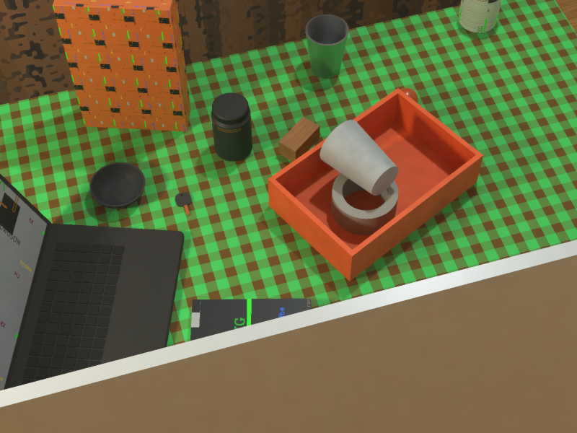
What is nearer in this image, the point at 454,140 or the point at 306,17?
the point at 454,140

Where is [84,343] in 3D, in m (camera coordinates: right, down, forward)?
(-0.314, 0.194, 1.521)

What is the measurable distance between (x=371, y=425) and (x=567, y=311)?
1.102 ft

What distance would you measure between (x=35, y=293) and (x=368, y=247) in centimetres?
53.1

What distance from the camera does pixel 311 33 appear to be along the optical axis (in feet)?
5.950

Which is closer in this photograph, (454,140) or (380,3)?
(454,140)

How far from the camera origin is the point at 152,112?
1739 millimetres

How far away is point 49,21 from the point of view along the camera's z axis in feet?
6.653

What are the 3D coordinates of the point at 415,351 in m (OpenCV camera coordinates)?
(0.165, 0.177, 1.295)

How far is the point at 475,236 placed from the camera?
1.645m

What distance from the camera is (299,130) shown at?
1732 mm

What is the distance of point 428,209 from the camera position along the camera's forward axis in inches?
64.32

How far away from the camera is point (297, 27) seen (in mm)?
2249

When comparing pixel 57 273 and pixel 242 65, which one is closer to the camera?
pixel 57 273

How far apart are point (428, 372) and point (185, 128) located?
26.23 inches

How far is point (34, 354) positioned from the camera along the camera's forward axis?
151.0 cm

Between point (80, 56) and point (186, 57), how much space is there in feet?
1.992
